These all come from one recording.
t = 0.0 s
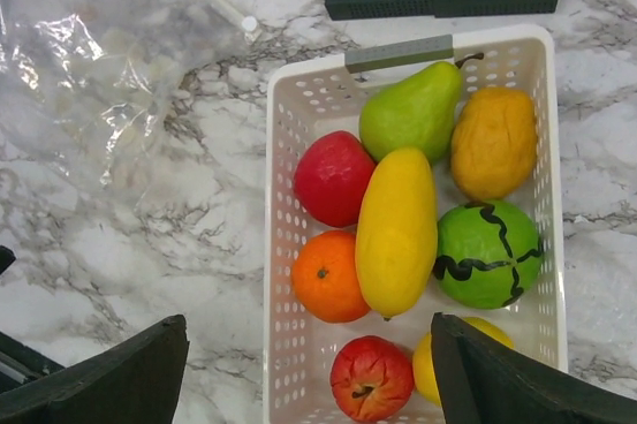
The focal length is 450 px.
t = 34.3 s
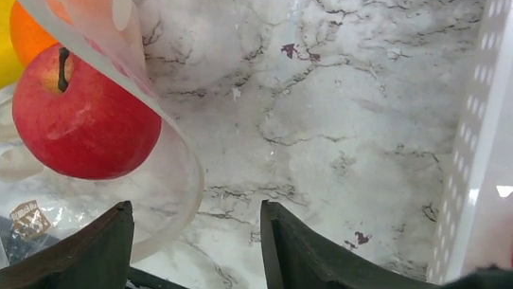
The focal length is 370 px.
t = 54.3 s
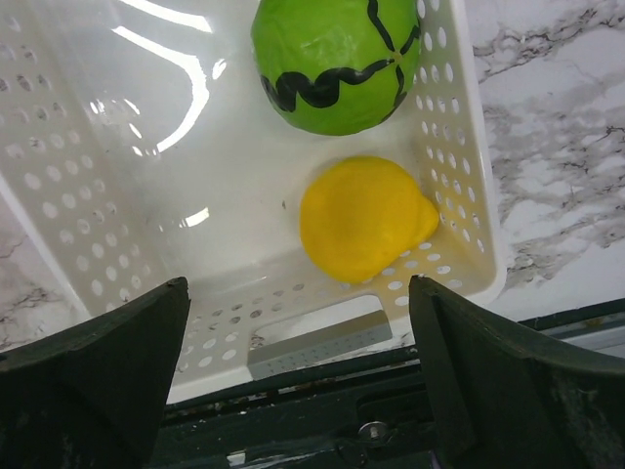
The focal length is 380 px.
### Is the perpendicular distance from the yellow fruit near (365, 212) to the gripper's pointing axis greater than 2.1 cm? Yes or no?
yes

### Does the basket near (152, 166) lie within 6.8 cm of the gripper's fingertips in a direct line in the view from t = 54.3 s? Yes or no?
no

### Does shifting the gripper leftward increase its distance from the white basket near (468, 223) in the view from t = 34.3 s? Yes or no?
yes

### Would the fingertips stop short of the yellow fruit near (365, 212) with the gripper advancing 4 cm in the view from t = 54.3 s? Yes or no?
yes

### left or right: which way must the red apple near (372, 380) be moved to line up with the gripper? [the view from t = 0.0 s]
left

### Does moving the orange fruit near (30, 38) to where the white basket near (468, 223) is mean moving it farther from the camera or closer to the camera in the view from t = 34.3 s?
closer

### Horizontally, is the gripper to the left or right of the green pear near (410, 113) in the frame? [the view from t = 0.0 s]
left

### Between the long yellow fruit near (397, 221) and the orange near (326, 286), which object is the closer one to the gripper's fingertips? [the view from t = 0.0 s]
the long yellow fruit

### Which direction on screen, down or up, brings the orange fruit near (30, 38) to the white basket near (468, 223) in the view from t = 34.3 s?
down

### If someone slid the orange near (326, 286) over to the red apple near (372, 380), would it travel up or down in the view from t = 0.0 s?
down

